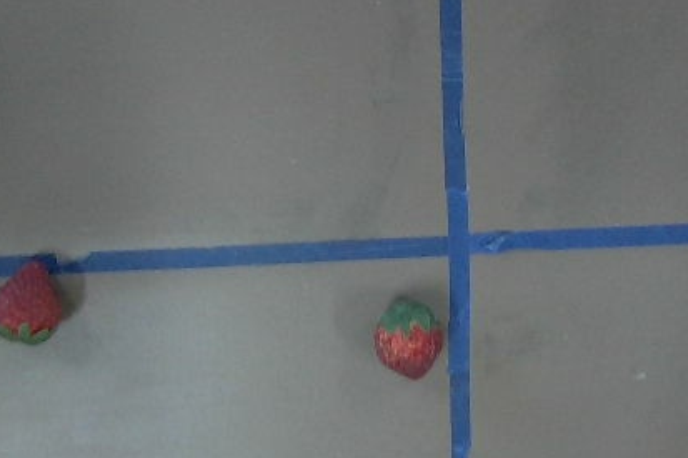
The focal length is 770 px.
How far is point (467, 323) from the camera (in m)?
0.373
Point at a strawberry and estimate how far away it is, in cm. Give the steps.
Pixel: (408, 337)
Endpoints: (393, 368), (425, 306)
Size in pixels = sqrt((425 - 393)^2 + (368 - 306)^2) = 70 px
True size ≈ 3.2 cm
Depth = focal length * true size / size in pixels = 770 * 3.2 / 70 = 35.2 cm
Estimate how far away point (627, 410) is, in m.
0.384
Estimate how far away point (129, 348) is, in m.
0.369
